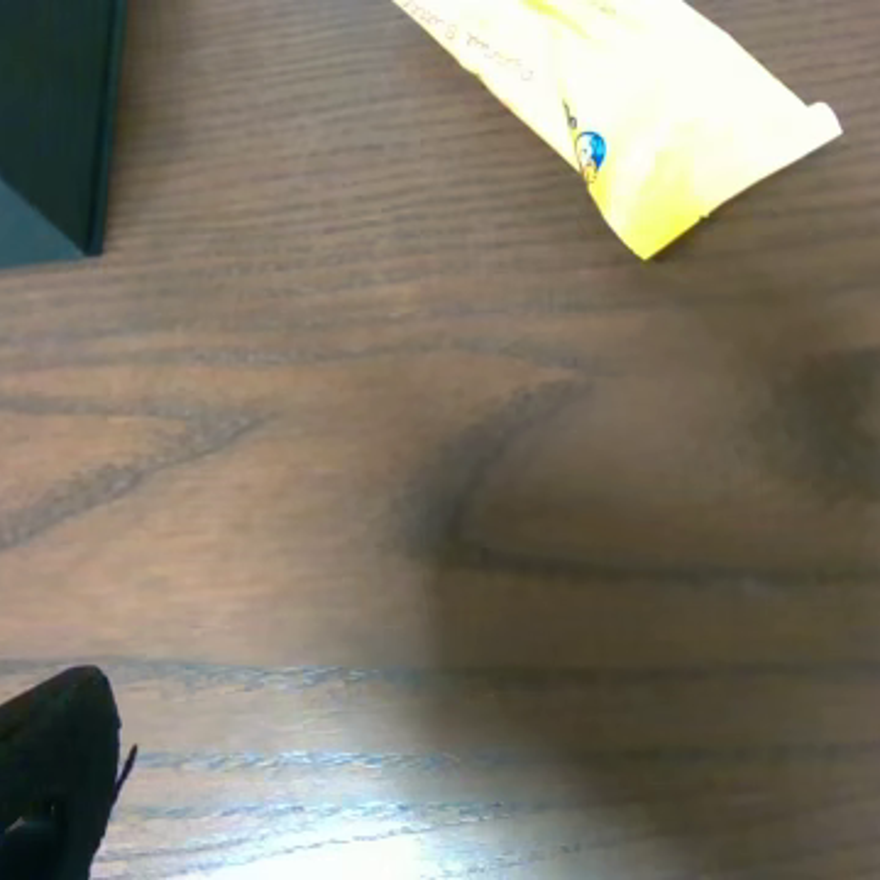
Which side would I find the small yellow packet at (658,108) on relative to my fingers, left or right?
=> Right
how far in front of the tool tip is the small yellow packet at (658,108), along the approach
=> About 13 centimeters
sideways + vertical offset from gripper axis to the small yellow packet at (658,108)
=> Right 4 centimeters, up 6 centimeters
